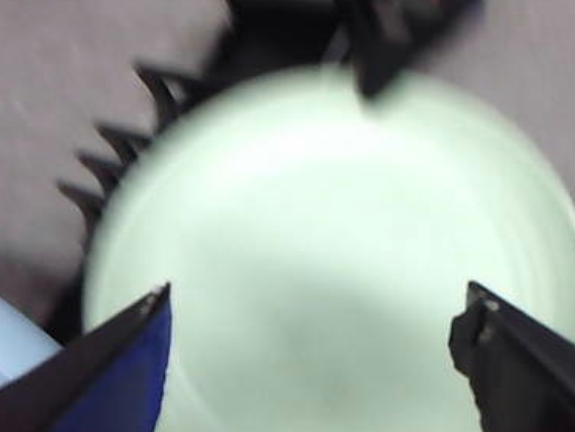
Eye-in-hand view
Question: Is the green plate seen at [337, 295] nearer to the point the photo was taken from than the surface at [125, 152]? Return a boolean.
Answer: True

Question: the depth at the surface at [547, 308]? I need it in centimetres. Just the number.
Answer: 34.5

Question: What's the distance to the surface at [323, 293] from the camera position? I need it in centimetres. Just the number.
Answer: 32.9

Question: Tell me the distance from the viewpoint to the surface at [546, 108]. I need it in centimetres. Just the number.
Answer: 42.6

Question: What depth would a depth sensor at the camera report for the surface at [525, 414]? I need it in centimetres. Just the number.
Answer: 10.3

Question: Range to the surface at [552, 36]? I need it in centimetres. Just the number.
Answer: 44.7

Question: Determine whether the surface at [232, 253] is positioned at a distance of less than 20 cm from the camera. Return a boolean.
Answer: False

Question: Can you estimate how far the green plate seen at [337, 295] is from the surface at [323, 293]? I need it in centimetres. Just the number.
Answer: 0.7

